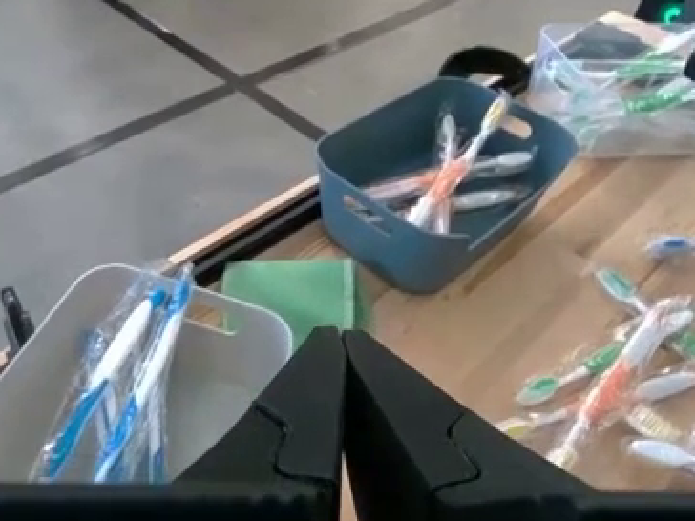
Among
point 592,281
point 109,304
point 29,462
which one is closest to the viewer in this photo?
point 29,462

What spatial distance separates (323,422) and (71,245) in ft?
5.64

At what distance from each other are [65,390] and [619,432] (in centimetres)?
35.2

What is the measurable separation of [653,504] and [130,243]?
172.5 centimetres

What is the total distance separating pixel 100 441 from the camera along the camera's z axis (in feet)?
1.05

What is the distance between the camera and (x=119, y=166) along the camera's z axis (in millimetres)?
1880

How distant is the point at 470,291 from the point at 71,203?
154.0 cm

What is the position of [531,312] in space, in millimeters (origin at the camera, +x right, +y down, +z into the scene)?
(142, 40, 498)

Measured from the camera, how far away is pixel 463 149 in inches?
21.22

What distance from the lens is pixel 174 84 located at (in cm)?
225.6

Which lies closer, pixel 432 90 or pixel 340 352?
pixel 340 352

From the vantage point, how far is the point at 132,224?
1.70m

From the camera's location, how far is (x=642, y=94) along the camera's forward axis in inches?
26.40

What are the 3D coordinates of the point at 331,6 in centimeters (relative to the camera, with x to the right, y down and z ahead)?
(-8.0, -117.1, 285.3)

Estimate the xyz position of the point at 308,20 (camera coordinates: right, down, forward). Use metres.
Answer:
(-0.179, -1.070, 2.741)

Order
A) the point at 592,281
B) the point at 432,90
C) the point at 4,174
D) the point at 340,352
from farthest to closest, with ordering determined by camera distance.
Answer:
the point at 4,174
the point at 432,90
the point at 592,281
the point at 340,352

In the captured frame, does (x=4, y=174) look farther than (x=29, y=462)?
Yes

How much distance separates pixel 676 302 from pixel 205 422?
369 mm

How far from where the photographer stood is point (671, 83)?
26.68 inches

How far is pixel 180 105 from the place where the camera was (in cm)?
215.6

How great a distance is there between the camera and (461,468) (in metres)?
0.06

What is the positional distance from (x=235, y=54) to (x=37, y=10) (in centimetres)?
94.2
